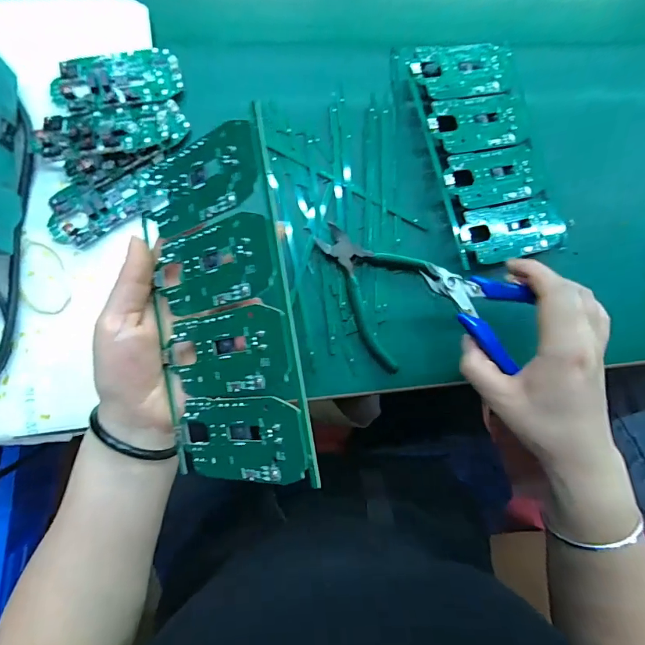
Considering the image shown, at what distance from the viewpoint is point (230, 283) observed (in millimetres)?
219

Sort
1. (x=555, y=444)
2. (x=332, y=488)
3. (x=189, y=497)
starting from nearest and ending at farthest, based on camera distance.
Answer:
(x=555, y=444) → (x=332, y=488) → (x=189, y=497)

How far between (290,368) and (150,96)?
0.870ft

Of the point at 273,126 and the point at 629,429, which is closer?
the point at 273,126

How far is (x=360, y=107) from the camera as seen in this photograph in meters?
0.343

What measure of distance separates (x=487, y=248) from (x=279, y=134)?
196 mm

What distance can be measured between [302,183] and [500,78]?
20.0cm

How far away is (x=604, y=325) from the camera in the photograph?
28.4 cm

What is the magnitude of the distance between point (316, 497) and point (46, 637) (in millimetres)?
211

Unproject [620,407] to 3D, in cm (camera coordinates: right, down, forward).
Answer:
(40.8, 11.6, 55.7)

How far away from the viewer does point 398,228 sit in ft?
1.131

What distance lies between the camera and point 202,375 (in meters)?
0.238

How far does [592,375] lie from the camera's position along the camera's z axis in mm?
255

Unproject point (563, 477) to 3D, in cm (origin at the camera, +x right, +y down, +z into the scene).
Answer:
(15.6, 10.0, 26.3)

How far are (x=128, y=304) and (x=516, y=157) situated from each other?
0.333 meters

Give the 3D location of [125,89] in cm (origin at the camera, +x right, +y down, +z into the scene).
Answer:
(-15.4, -18.2, 31.8)

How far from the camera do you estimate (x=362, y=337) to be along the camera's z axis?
335 millimetres

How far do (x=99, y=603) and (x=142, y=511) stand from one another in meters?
0.054

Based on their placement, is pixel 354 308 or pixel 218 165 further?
pixel 354 308

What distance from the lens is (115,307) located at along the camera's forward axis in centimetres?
23.8

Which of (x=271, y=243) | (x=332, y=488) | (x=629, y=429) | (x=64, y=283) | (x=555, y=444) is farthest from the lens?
(x=629, y=429)

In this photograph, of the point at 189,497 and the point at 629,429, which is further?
the point at 629,429

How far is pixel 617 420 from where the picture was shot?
0.564 metres
